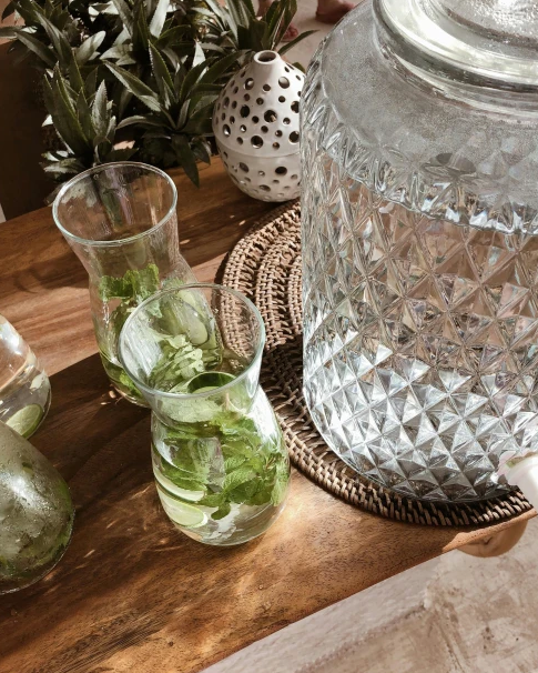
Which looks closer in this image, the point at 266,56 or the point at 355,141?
the point at 355,141

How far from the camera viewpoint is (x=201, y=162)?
685mm

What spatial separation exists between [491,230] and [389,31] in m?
0.09

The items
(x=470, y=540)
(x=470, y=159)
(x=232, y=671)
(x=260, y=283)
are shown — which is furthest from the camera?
(x=232, y=671)

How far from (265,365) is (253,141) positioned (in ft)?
0.55

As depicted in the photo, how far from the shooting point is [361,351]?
0.43 meters

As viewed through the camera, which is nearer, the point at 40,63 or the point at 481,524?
the point at 481,524

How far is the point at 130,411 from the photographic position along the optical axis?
0.52m

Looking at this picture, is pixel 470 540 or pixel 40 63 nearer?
pixel 470 540

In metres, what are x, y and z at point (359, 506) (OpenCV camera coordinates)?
(0.05, 0.10, 0.47)

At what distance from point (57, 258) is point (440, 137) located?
1.23 ft

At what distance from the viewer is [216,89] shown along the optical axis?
25.4 inches

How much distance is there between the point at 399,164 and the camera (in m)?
0.33

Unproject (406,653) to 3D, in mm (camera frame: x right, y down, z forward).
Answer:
(149, 343, 849)

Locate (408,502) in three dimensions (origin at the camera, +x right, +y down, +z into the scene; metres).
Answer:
(0.08, 0.10, 0.47)

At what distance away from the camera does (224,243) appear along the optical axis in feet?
1.99

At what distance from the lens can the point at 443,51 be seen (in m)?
0.30

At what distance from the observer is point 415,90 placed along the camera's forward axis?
326mm

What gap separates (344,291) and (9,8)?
61 cm

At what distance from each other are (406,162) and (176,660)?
0.28 meters

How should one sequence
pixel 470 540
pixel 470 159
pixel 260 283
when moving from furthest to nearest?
pixel 260 283 → pixel 470 540 → pixel 470 159

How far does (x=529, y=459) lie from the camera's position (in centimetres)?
40

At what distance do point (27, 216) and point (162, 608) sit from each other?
346mm
